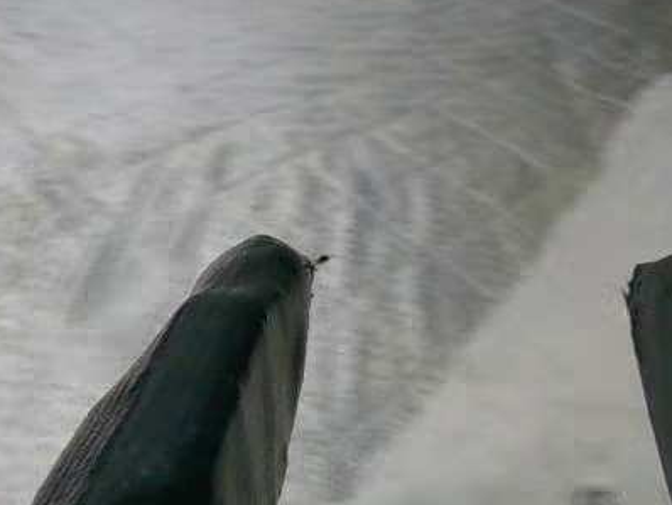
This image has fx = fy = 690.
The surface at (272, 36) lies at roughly 906 mm from the camera.
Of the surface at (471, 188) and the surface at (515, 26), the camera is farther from the surface at (515, 26).
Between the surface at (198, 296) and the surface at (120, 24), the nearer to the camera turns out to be the surface at (198, 296).
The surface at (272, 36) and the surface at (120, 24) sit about 202 mm from each other.
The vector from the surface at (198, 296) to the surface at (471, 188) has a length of 614 mm.
